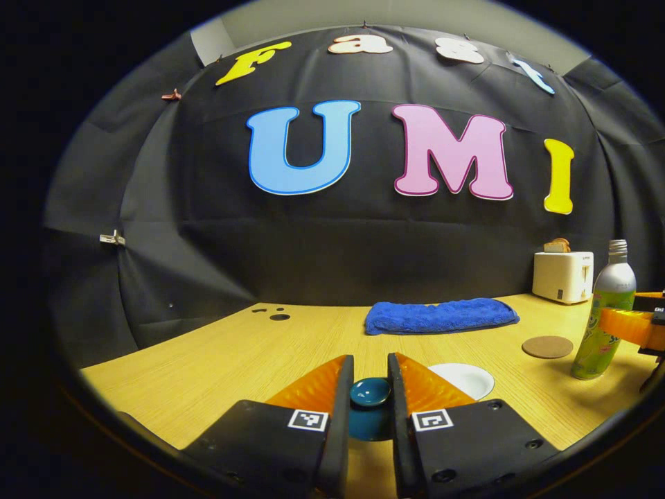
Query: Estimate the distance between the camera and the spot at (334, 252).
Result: ~59.7 centimetres
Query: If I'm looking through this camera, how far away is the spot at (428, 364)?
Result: ~26.6 centimetres
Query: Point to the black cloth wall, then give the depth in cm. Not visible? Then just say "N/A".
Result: (343, 256), 59.7 centimetres
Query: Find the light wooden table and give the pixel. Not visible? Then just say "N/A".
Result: (219, 353)
